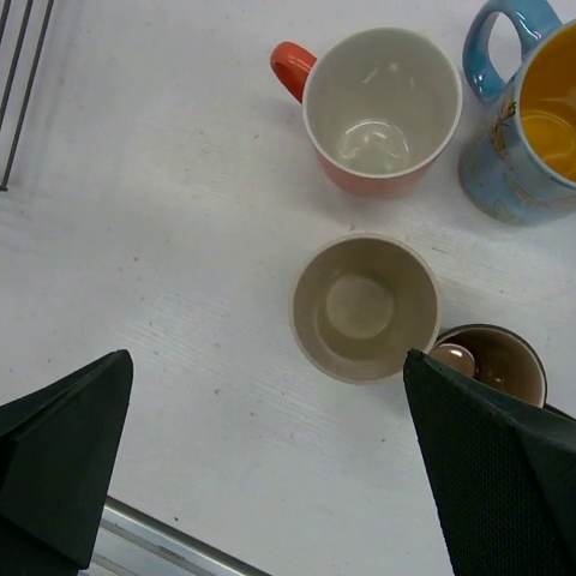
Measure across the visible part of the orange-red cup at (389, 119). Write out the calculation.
Real size: about 8.3 cm
Endpoints: (339, 43), (424, 171)
Apparent size = sqrt((424 - 339)^2 + (171 - 43)^2) = 154 px
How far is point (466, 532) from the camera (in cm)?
10.3
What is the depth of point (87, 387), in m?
0.115
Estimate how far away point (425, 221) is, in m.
0.337
